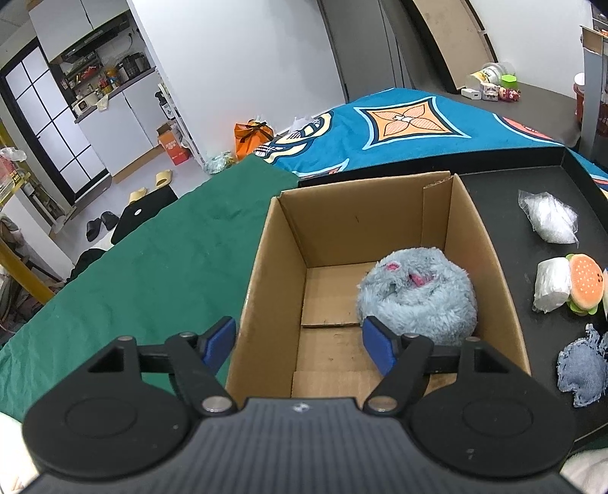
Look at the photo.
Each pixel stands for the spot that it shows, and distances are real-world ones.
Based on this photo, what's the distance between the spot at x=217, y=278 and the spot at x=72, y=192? 3092 millimetres.
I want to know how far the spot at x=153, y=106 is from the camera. 1912 millimetres.
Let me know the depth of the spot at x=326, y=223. 245 millimetres.
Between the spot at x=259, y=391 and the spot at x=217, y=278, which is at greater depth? The spot at x=217, y=278.
